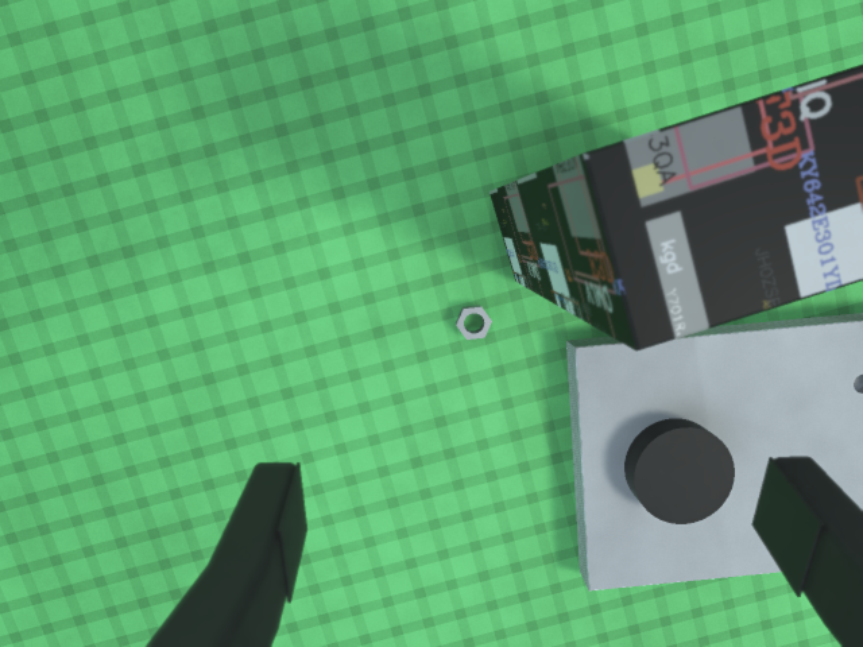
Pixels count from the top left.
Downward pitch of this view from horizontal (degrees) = 81
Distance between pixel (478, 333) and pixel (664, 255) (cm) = 19
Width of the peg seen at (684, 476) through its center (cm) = 5
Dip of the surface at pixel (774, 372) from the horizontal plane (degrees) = 0
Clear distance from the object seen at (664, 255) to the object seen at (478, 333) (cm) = 2
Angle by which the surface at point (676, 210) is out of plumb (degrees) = 90
